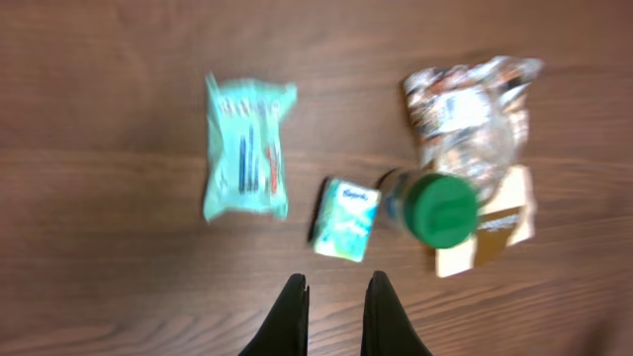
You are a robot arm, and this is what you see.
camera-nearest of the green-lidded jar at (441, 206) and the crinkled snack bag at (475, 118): green-lidded jar
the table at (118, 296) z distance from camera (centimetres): 30.1
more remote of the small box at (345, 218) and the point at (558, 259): point at (558, 259)
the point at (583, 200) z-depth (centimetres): 42.8
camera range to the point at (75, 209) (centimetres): 28.5
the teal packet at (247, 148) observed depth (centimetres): 29.1
